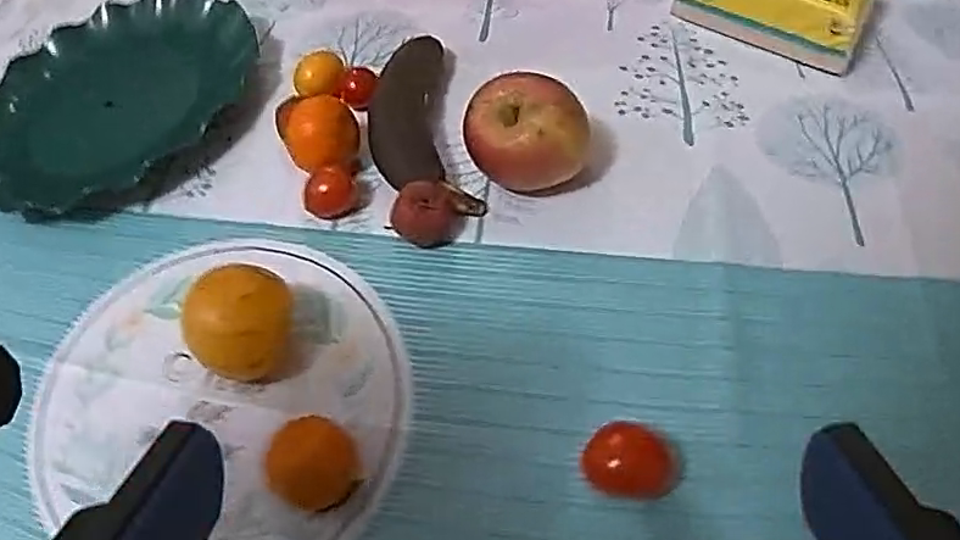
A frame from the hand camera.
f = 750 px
> Between the apple at 525,129 and the small red tomato at 628,458, which is tinier in actual size? Return JSON.
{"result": "small red tomato"}
> If the robot picked up the apple at 525,129, which horizontal direction would it need to carry it to reach the round white printed plate at 120,377? Return JSON.
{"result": "left"}
> In this photo, would you say the dark cucumber at 403,107 is down or up from the round white printed plate at 120,377? Return JSON.
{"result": "up"}
> If the dark cucumber at 403,107 stays put, which way does the dark green scalloped plate at 127,90 go to reach it, right or left? Return JSON.
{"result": "right"}
